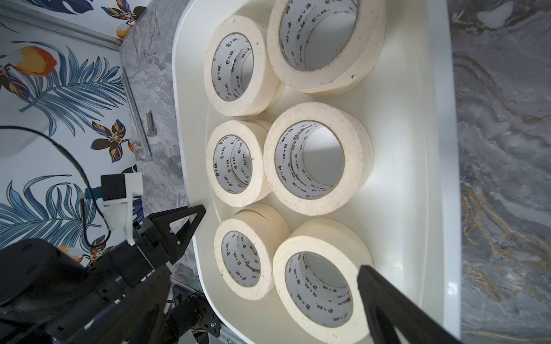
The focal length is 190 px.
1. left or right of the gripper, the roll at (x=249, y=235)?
left
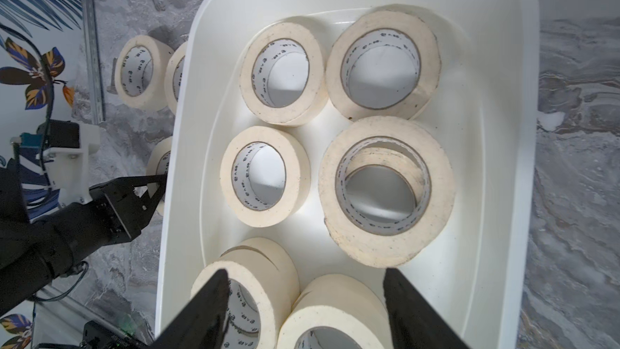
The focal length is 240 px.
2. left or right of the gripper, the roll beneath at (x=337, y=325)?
right
